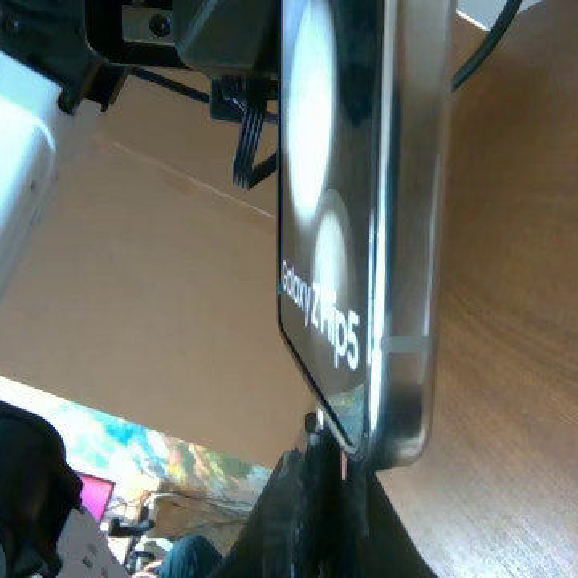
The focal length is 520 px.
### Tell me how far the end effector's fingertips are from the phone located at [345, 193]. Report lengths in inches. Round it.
About 2 in

